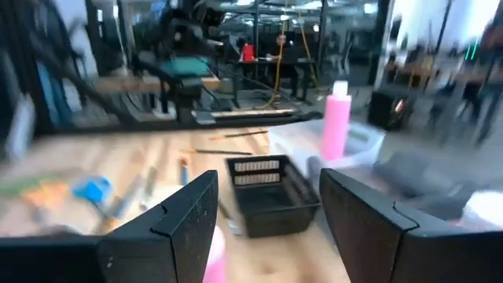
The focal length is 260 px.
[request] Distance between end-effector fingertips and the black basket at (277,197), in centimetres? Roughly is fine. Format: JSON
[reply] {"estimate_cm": 33}
